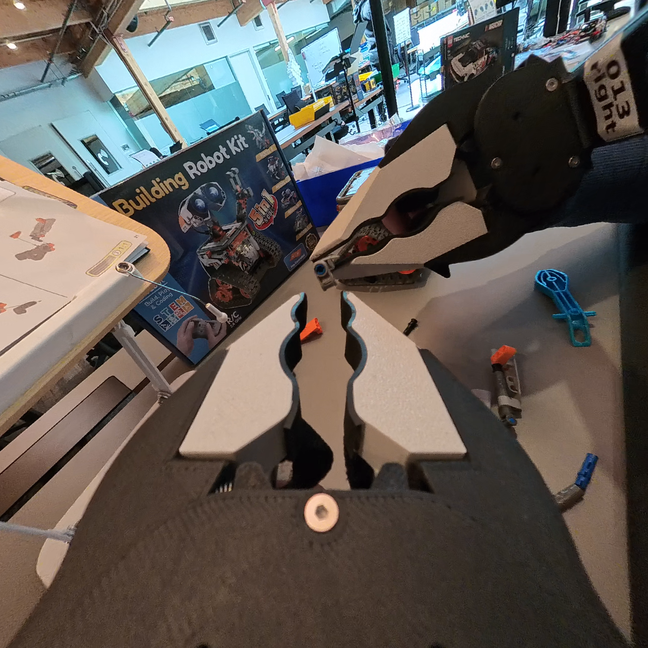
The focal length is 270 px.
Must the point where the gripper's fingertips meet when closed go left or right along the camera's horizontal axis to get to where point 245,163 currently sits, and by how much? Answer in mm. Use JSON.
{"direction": "left", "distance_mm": 113}

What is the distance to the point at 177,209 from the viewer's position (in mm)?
339

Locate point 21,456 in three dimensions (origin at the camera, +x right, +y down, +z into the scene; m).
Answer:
(-0.435, 0.191, 0.391)

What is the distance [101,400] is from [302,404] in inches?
13.92

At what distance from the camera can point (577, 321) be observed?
229mm

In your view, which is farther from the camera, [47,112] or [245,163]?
[47,112]

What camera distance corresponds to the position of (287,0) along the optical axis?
4.985m

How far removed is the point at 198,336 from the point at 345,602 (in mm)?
394

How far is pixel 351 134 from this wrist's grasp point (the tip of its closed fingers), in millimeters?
3346

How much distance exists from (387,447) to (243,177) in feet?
1.399

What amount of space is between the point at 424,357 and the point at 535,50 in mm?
2372

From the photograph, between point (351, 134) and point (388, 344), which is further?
point (351, 134)

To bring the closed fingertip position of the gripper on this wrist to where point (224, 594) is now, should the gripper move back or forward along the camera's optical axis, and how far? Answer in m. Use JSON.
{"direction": "back", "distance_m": 0.111}

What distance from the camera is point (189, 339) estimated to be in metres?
0.380

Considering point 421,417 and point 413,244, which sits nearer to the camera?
point 421,417

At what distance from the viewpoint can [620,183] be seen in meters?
0.200

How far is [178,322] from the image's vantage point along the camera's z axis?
365mm

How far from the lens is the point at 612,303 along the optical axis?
0.240 m

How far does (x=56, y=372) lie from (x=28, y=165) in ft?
24.533

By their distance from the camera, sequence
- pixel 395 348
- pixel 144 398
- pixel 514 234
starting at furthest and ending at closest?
pixel 144 398, pixel 514 234, pixel 395 348

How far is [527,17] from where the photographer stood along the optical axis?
11.766 ft

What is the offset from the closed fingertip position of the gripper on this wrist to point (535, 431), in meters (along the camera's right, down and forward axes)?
(0.151, 0.092, 0.043)

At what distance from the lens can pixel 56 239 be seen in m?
0.224

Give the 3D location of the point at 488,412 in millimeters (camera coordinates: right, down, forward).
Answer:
(44, 24, 72)

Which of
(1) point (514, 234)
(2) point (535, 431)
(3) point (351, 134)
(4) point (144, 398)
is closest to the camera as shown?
(1) point (514, 234)

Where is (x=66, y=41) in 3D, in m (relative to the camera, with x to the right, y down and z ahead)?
(-4.427, -4.863, 4.683)

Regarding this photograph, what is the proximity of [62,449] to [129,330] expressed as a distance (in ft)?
0.888
